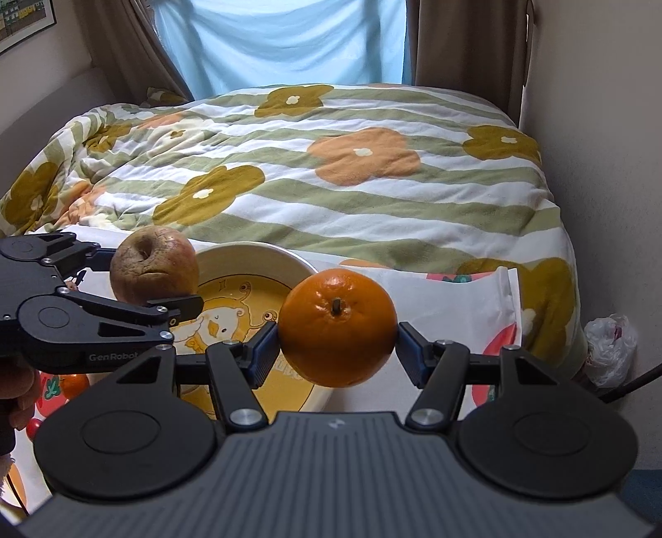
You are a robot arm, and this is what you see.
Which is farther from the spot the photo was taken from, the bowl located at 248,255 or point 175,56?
Farther: point 175,56
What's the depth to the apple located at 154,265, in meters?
Estimated at 0.176 m.
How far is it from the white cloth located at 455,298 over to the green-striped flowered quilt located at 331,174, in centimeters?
Estimated: 50.9 cm.
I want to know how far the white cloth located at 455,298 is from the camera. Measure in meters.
Looks like 0.253 m.
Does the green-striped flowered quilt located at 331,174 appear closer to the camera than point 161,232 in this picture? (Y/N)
N
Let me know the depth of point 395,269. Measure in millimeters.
Looks like 508 mm.
